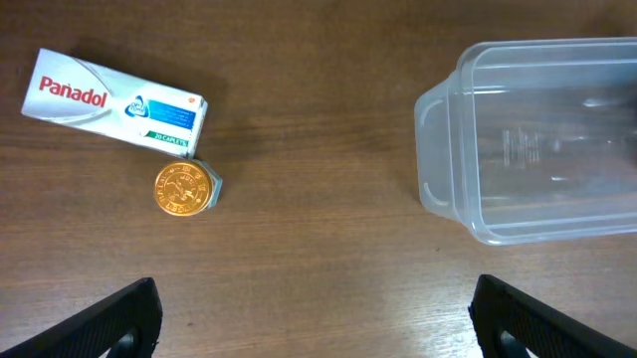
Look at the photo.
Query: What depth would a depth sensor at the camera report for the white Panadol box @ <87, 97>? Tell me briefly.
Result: About 0.239 metres from the camera.
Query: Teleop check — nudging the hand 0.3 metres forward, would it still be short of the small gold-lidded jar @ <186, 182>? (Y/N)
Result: N
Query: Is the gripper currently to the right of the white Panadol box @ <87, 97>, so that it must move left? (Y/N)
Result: Y
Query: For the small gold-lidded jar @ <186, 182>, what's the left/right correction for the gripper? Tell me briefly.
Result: Just about 0.093 metres left.
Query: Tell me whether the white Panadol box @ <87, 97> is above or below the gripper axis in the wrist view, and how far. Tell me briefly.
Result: Estimate: 0.022 metres up.
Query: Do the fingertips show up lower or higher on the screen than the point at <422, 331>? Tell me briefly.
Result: In the photo, the fingertips appear higher than the point at <422, 331>.
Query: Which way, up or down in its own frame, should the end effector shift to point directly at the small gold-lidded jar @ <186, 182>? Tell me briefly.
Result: It's down.
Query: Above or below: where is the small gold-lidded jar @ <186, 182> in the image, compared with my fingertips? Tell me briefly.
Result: The small gold-lidded jar @ <186, 182> appears above the fingertips in the image.
